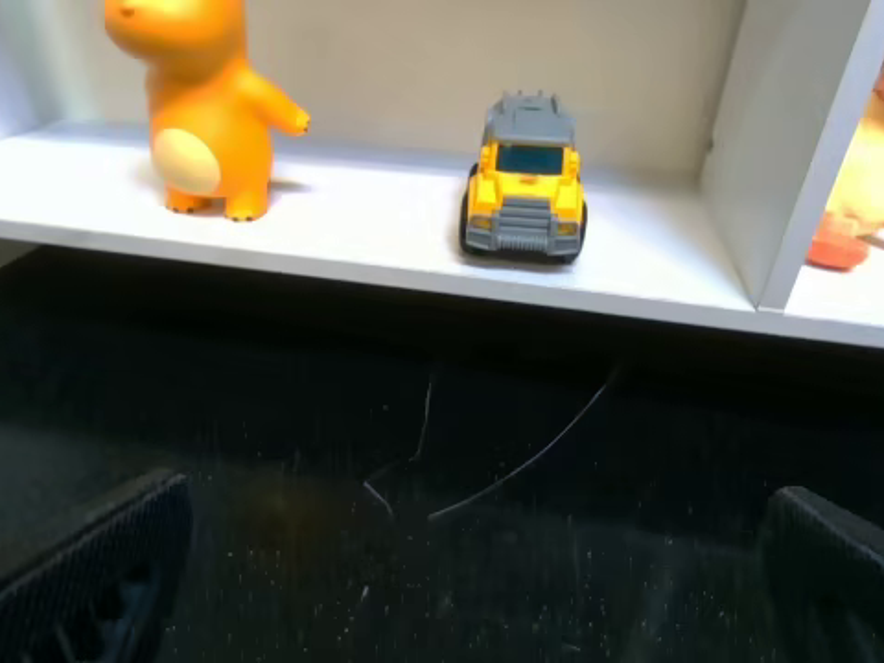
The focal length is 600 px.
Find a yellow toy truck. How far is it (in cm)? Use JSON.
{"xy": [525, 212], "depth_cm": 28.4}
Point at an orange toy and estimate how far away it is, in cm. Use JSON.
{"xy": [220, 107], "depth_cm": 31.0}
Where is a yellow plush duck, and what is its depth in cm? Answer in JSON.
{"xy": [877, 177], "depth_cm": 31.6}
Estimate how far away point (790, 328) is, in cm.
28.6
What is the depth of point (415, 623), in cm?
24.1
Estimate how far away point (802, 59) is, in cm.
27.2
